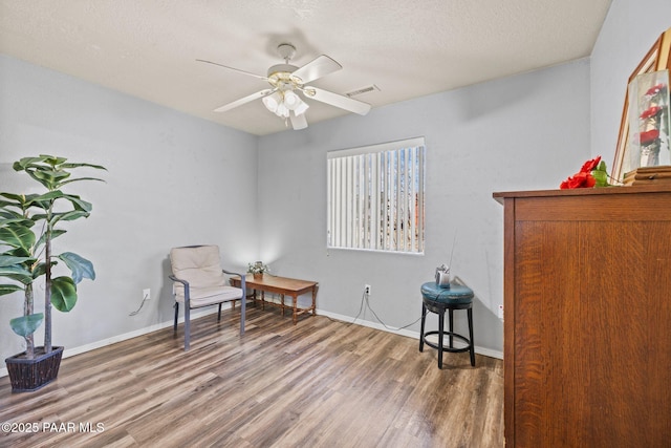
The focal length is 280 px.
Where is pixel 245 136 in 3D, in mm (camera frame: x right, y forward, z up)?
(-1370, 4281, 1330)

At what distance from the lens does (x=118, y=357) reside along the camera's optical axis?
8.52 ft

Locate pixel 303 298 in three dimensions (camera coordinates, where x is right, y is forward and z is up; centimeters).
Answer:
(-44, 389, -103)

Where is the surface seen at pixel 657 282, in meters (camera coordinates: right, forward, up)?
(0.83, 0.72, -0.15)

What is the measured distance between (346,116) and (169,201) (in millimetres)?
2422

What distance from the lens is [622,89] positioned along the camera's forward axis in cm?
158

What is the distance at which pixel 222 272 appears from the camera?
11.9 feet

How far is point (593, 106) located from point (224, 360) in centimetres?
372

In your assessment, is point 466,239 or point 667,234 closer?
point 667,234

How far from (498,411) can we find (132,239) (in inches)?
145

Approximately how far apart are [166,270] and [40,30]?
7.74 ft

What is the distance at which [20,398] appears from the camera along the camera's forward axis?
78.4 inches

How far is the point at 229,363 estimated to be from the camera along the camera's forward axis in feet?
8.21

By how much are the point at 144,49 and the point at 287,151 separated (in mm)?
2112

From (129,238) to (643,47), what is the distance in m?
4.16

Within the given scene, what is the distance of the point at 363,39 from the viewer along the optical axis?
205 centimetres

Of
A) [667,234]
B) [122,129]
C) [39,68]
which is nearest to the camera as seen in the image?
[667,234]

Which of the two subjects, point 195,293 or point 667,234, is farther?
point 195,293

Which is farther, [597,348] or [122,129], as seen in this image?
[122,129]

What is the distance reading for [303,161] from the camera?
3979 mm

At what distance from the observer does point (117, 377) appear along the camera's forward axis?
2271mm

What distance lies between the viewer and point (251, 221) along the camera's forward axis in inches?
173

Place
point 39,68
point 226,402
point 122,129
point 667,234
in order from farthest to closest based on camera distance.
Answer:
point 122,129
point 39,68
point 226,402
point 667,234
